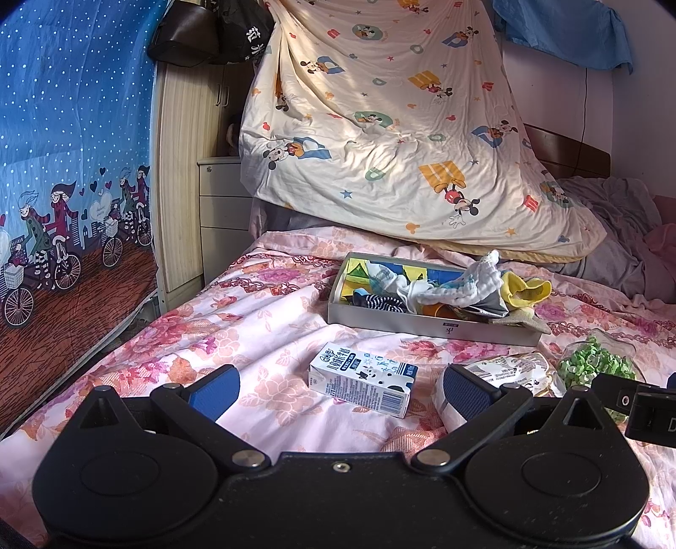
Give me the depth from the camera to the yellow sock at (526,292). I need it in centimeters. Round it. roughly 44 cm
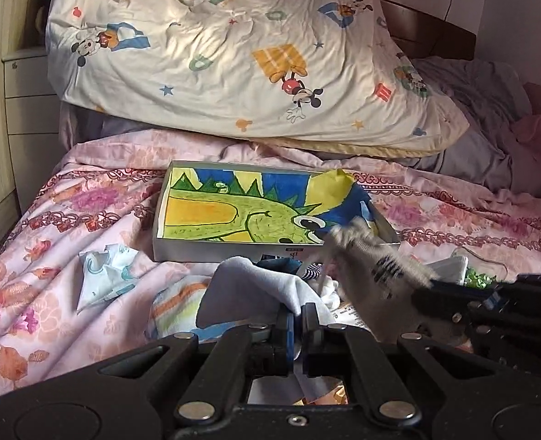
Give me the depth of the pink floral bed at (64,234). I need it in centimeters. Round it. roughly 43 cm
